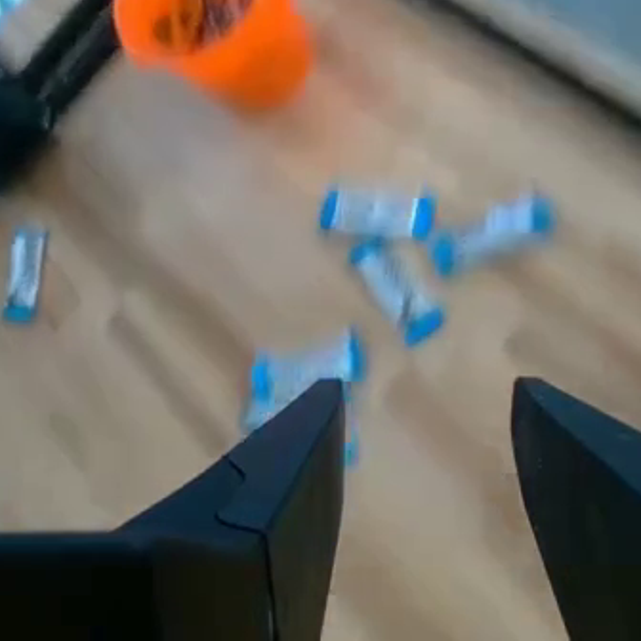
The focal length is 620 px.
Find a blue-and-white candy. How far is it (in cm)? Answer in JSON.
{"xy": [516, 224], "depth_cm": 46.2}
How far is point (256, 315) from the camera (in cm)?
53.3
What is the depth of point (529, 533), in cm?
42.7
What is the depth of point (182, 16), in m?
0.562
